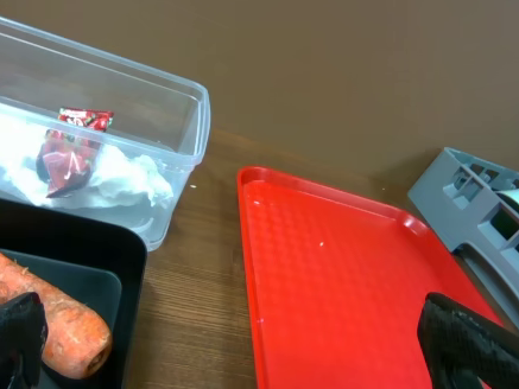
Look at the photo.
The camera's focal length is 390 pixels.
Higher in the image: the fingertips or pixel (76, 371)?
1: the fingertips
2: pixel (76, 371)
1: the fingertips
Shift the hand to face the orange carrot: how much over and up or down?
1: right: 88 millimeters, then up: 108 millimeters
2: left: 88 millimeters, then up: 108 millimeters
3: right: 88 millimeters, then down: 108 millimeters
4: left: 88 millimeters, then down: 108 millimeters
4: left: 88 millimeters, then down: 108 millimeters
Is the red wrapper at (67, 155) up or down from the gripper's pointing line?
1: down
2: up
1: down
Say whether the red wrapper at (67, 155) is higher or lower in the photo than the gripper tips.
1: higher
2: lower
1: higher
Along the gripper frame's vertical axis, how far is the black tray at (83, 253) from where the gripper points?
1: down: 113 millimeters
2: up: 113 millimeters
1: down: 113 millimeters
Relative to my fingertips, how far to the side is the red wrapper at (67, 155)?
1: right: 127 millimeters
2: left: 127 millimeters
2: left: 127 millimeters
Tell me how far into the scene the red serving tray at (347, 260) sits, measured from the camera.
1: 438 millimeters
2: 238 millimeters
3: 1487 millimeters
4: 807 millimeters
1: 438 millimeters
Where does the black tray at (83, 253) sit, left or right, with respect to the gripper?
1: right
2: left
2: left
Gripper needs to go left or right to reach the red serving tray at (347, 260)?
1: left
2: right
2: right
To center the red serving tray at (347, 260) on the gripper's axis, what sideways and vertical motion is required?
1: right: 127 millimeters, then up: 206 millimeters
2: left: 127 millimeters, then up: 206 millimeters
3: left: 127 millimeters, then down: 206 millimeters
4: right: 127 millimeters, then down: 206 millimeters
4: right: 127 millimeters, then down: 206 millimeters
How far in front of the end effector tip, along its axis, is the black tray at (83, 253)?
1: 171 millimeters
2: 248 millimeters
1: 171 millimeters
